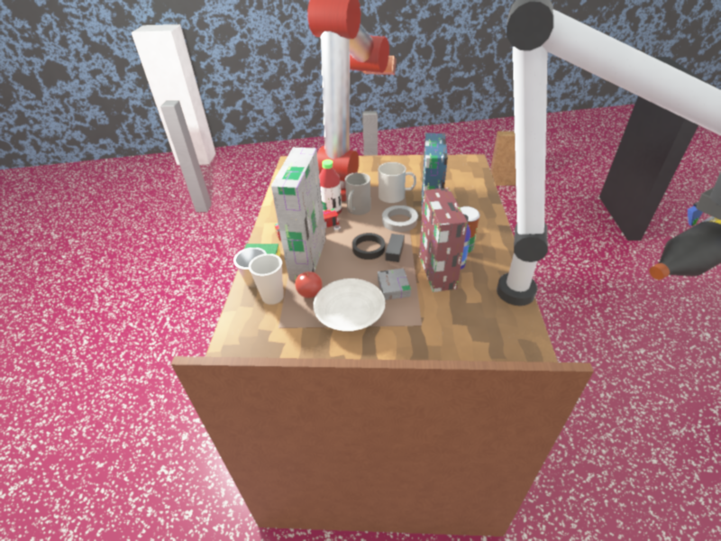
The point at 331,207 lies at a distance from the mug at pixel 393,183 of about 0.22 m.
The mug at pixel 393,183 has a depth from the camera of 1.41 m.
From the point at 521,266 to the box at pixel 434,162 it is 0.41 m.
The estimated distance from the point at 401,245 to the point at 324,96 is 0.51 m.
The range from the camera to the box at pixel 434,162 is 1.26 m.
